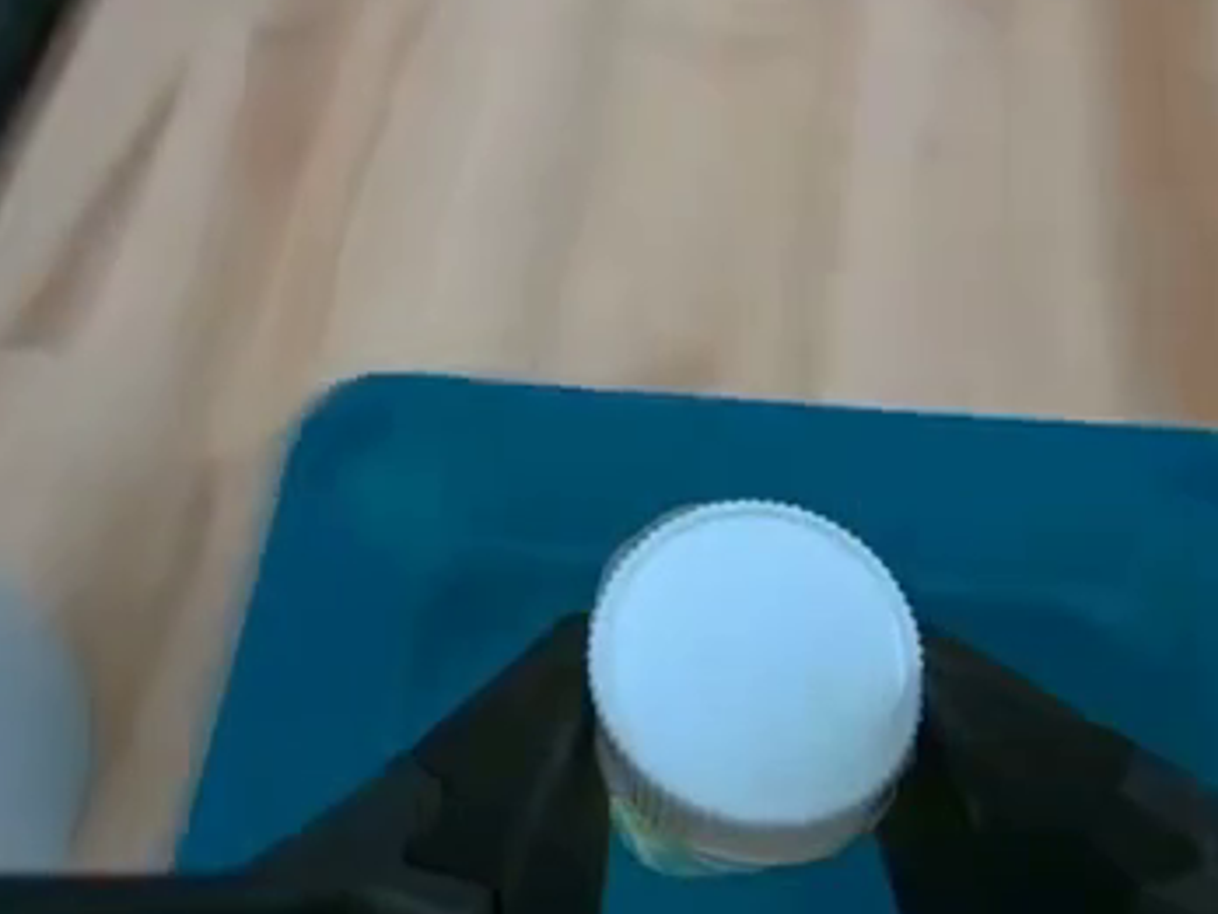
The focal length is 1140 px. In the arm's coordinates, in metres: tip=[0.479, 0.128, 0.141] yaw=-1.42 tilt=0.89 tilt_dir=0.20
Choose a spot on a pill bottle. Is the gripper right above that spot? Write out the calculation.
Pill bottle: pixel (750, 677)
Where the gripper would land: (750, 663)
Error right in the picture ~ 0.000 m
Error up in the picture ~ -0.009 m
Picture right, in the arm's axes = (cos(yaw), sin(yaw)) = (cos(-1.42), sin(-1.42)) = (0.150, -0.989)
Picture up, in the arm's axes = (-sin(yaw), cos(yaw)) = (0.989, 0.150)
Move = error right * picture right + error up * picture up = 0.000 * (0.150, -0.989) + (-0.009) * (0.989, 0.150) = (-0.009, -0.001) m
Goal = tip + move = (0.479, 0.128) + (-0.009, -0.001) = (0.470, 0.127) m
Length of the move = sqrt((-0.009)**2 + (-0.001)**2) = 0.009 m
Lined up (within 0.02 m)? 0.009 < 0.02, so yes
